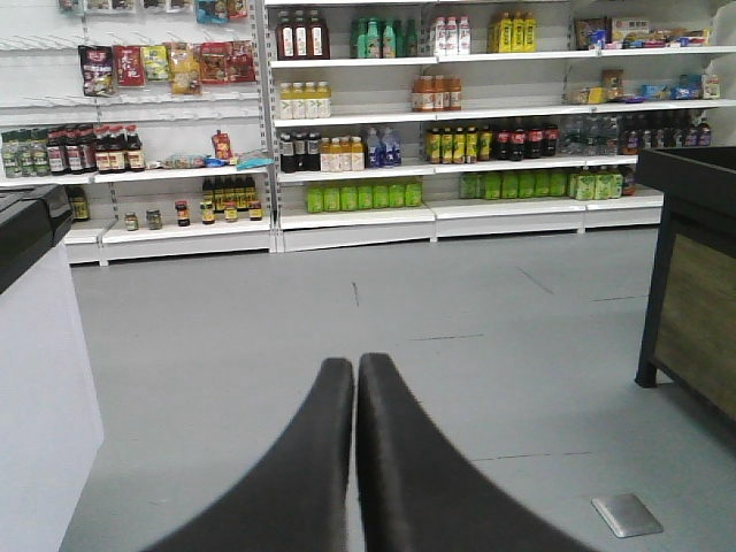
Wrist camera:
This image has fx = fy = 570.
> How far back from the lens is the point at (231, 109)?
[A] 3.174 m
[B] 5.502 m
[A] 3.174 m
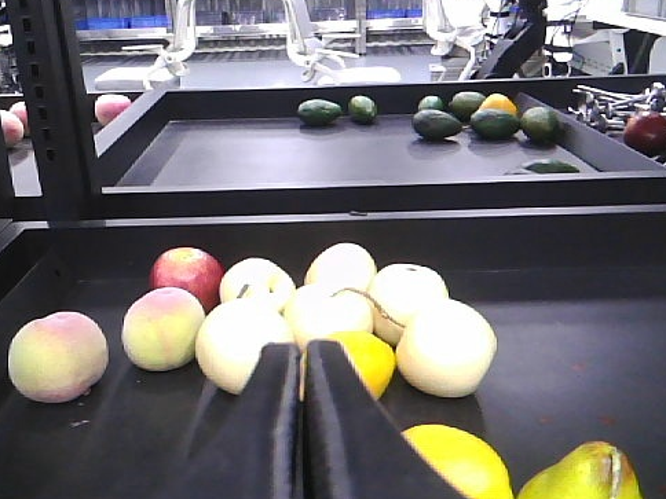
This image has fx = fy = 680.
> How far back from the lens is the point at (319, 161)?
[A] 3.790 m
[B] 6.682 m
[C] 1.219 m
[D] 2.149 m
[C] 1.219 m
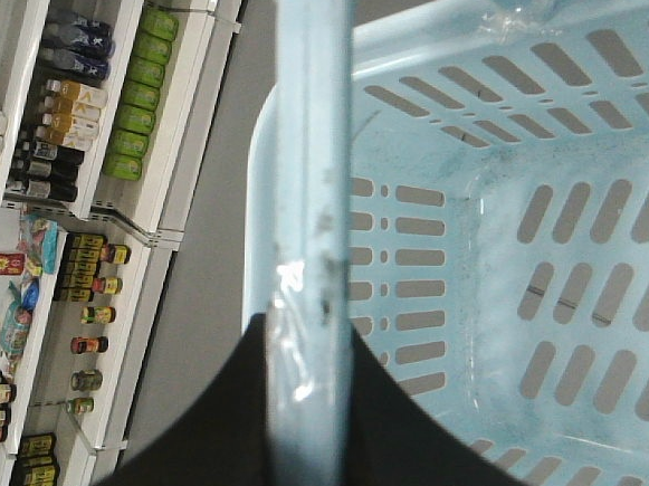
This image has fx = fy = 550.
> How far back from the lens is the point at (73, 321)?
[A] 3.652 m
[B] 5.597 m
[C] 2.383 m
[C] 2.383 m
